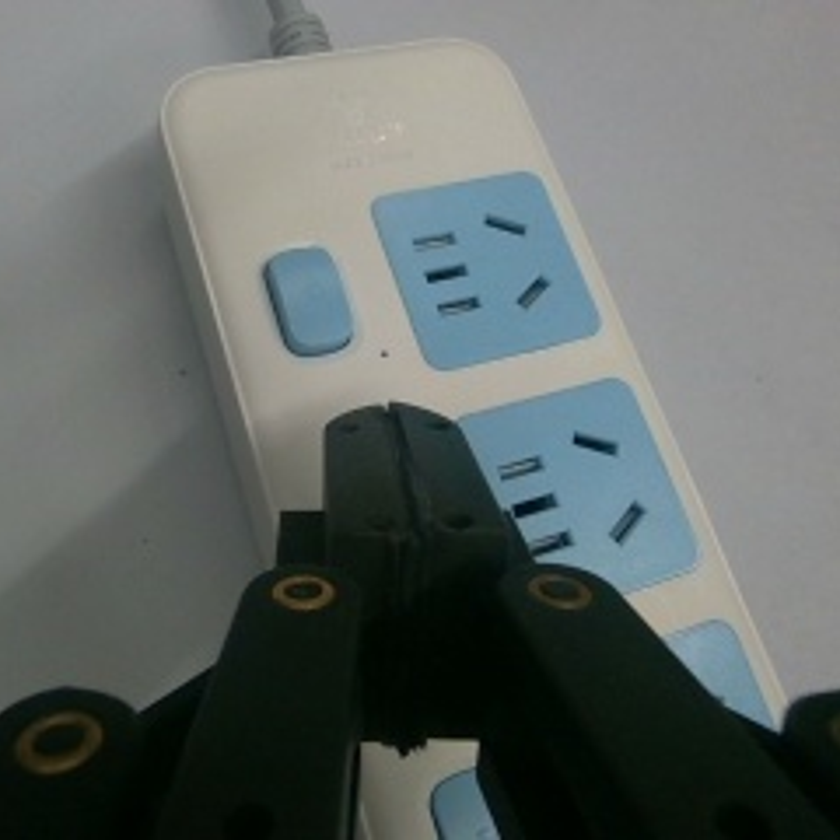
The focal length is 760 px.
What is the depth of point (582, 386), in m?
0.132
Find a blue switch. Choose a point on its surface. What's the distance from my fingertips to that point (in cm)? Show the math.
Where the fingertips would meet: pixel (380, 470), depth ≈ 11.4 cm
Blue switch: pixel (302, 274), depth ≈ 12.7 cm
Forward = object depth − fingertip depth = 12.7 − 11.4 = 1.3 cm
Right of the fingertips ≈ -1.2 cm
Down from the fingertips ≈ -3.2 cm
Straight-line distance = √(forward² + right² + down²) = √(1.3² + (-1.2)² + (-3.2)²) = 3.7 cm
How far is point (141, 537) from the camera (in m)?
0.140
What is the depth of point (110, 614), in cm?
13.5
